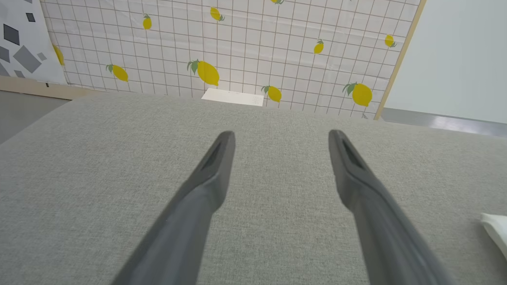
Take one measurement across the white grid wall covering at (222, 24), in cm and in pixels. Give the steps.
True size ≈ 118.1 cm
Edge pixels: (42, 5), (403, 44)
Size in the image = √((403 − 42)² + (44 − 5)²) = 363 px
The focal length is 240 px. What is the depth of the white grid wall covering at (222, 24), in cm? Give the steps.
Depth = focal length × true size ÷ size in the image = 240 × 118.1 ÷ 363 = 78.1 cm
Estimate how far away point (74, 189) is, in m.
0.22
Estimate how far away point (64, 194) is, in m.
0.21
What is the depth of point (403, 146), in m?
0.34
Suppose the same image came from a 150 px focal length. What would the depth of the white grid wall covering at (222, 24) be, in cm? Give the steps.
Depth = focal length × true size ÷ size in the image = 150 × 118.1 ÷ 363 = 48.8 cm
